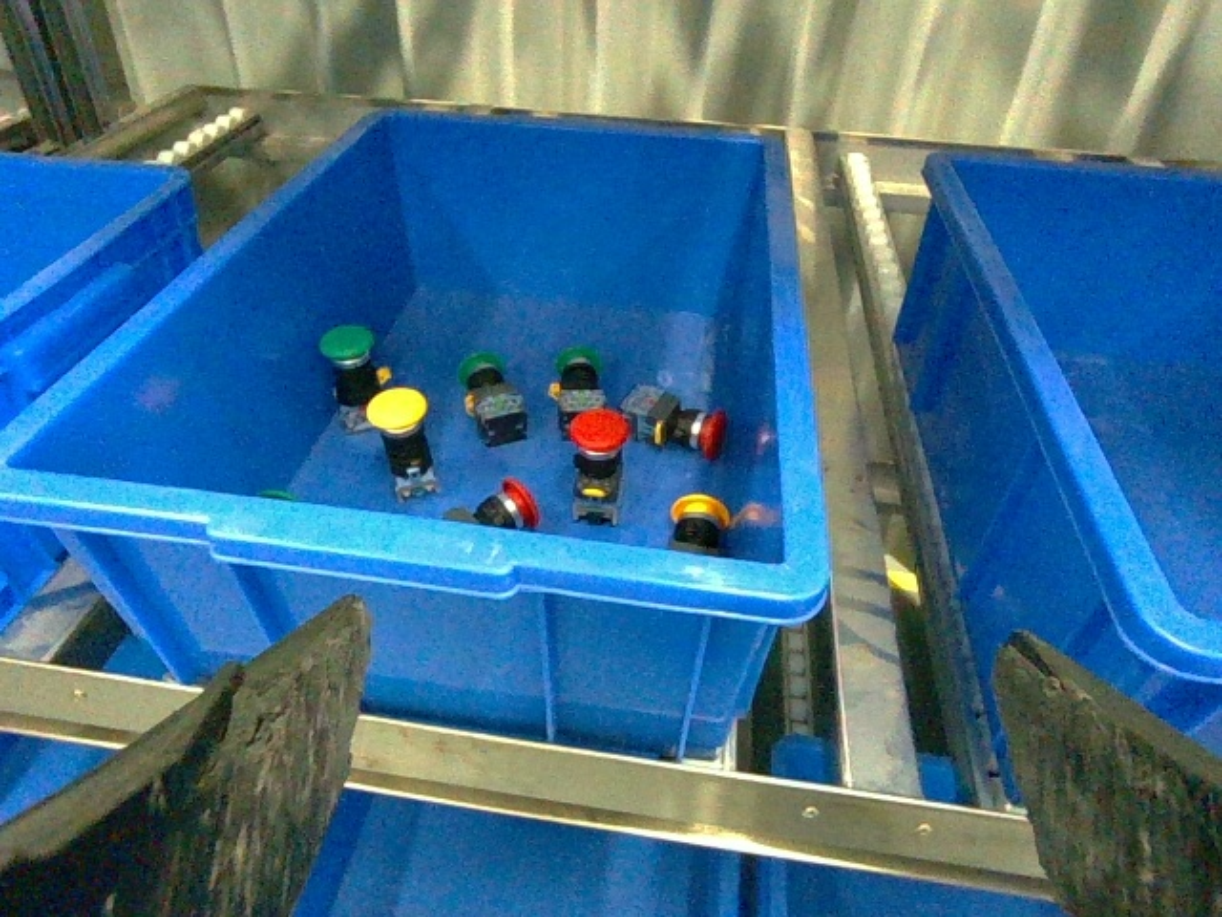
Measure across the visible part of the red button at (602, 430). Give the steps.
Real size ≈ 4.0 cm
Opposite edges: (569, 430), (629, 430)
Size in pixels = 629 - 569 = 60 px
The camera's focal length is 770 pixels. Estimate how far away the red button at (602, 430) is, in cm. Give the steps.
Depth = focal length · real size / size in pixels = 770 · 4.0 / 60 = 51.3 cm
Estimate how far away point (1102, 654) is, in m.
0.310
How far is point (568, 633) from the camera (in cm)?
34.1
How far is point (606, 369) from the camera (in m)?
0.664
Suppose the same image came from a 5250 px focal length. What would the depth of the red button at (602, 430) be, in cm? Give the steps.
Depth = focal length · real size / size in pixels = 5250 · 4.0 / 60 = 350.0 cm
